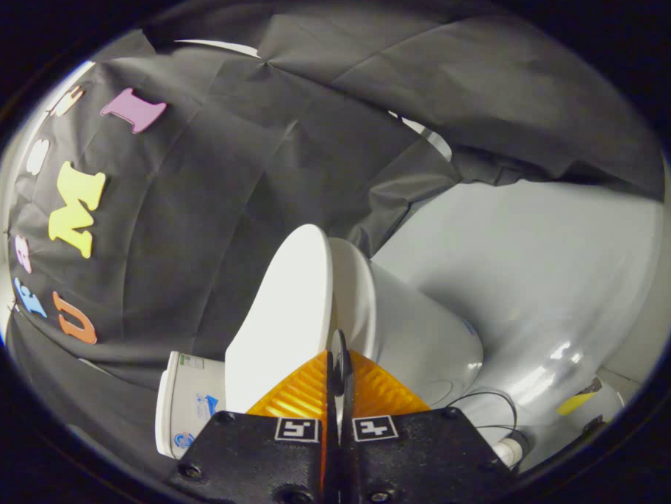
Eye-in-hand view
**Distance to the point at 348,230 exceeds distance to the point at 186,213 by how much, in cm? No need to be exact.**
26

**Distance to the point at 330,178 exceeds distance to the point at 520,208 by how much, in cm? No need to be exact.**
36

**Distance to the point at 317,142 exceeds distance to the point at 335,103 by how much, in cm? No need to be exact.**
12

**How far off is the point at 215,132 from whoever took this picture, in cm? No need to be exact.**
65

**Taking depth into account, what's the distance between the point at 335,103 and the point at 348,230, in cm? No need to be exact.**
59

